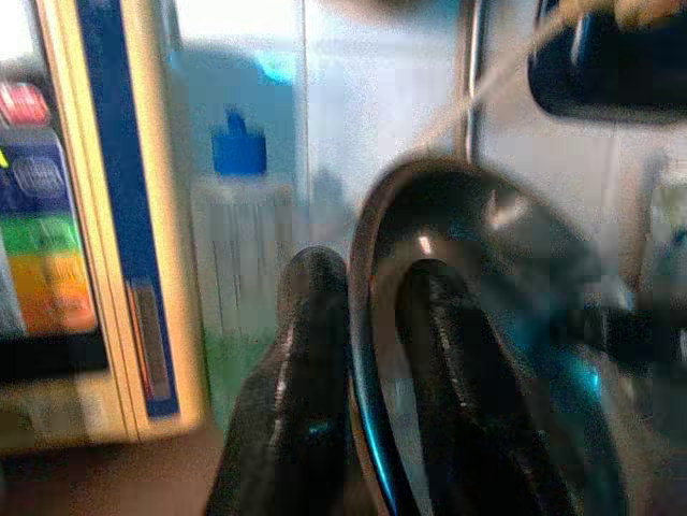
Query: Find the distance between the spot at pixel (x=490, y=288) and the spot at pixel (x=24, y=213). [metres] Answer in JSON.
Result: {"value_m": 0.207}
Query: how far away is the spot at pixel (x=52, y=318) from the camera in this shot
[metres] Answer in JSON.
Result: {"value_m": 0.211}
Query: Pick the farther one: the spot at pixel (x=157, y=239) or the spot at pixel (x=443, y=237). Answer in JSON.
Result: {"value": "spot at pixel (x=157, y=239)"}
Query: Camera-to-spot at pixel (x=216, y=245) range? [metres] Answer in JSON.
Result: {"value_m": 0.240}
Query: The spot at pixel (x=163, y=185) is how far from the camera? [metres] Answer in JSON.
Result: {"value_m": 0.211}
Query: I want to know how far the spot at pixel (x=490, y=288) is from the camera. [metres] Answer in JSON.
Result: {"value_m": 0.186}
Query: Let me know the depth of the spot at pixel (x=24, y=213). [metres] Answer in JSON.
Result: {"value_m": 0.192}
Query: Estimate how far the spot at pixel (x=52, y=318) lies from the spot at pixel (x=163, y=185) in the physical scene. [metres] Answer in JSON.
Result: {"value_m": 0.085}
